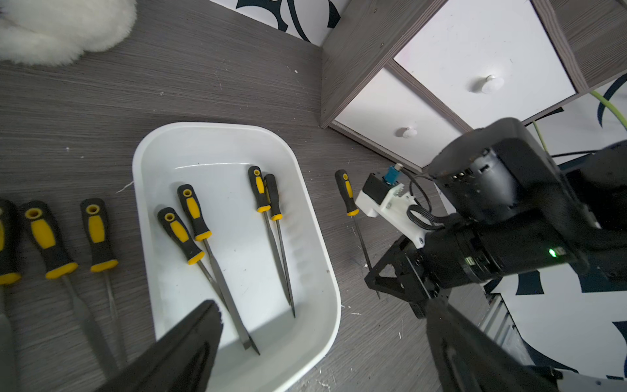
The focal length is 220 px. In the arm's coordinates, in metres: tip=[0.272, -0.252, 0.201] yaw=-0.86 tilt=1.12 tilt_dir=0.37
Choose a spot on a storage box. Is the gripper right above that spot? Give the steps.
Storage box: pixel (217, 149)
Spot straight below the gripper: (218, 322)
Offset right in the image ~ -0.047 m
Offset up in the image ~ 0.170 m
Image right, in the arm's axes = (cos(yaw), sin(yaw)) = (cos(-0.86), sin(-0.86)) = (0.652, -0.758)
Image up, in the arm's axes = (-sin(yaw), cos(yaw)) = (0.758, 0.652)
Move = offset right * image right + offset up * image up = -0.047 * (0.652, -0.758) + 0.170 * (0.758, 0.652) = (0.098, 0.146) m
Target = tip + move = (0.272, -0.252) + (0.098, 0.146) = (0.370, -0.106) m
Distance to move = sqrt(0.098**2 + 0.146**2) = 0.176 m
Lined up (within 0.02 m)? 0.176 >= 0.02, so no
